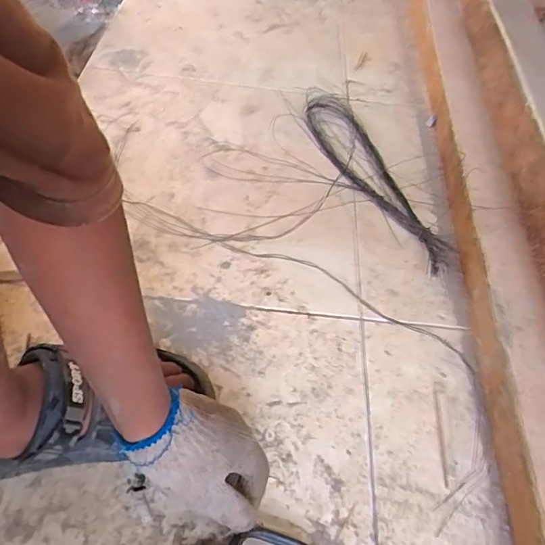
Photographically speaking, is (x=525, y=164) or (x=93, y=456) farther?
(x=525, y=164)

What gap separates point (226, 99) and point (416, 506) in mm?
717

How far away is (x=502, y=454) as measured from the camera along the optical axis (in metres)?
0.482

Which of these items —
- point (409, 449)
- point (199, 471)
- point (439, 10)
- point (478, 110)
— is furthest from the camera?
point (439, 10)

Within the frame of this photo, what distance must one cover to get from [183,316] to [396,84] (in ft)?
2.161

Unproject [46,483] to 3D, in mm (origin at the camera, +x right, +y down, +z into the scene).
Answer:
(-215, 200, 455)

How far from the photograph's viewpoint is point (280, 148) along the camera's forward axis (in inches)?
30.75

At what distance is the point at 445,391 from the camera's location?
0.550 meters

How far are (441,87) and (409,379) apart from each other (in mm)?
584

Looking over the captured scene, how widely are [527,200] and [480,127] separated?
0.186m

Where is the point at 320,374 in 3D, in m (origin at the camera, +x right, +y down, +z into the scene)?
(0.056, 0.118, 0.552)

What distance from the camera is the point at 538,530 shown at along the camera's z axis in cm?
41.9

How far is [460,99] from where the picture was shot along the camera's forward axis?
0.813 meters

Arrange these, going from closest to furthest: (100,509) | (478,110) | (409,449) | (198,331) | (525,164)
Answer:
(100,509) < (409,449) < (198,331) < (525,164) < (478,110)

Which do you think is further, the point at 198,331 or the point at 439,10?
the point at 439,10

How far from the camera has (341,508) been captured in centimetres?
46.6

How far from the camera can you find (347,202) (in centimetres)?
71.9

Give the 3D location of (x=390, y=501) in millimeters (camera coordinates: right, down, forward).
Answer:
(117, 226, 472)

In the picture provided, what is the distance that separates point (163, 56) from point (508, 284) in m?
0.762

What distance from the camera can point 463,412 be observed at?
0.537m

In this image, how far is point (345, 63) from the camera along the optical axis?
987 millimetres

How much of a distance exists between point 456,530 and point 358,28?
0.996 metres

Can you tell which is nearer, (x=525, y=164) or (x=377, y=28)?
(x=525, y=164)
